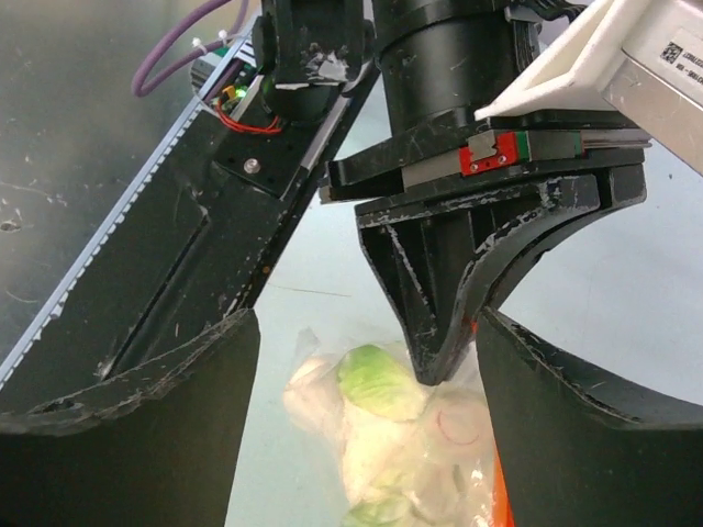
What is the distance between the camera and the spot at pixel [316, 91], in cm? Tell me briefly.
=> Seen from the camera, the spot at pixel [316, 91] lies at a depth of 41.3 centimeters.
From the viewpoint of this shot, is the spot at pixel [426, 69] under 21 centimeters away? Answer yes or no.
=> Yes.
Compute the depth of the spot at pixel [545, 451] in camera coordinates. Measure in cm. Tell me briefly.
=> From where the picture was taken, the spot at pixel [545, 451] is about 9.2 centimeters away.
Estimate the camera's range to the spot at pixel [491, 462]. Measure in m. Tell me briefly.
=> Seen from the camera, the spot at pixel [491, 462] lies at a depth of 0.212 meters.
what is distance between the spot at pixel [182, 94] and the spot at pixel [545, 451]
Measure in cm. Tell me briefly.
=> Between the spot at pixel [182, 94] and the spot at pixel [545, 451], the distance is 45.4 centimeters.
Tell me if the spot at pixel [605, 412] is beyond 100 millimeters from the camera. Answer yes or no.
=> No.
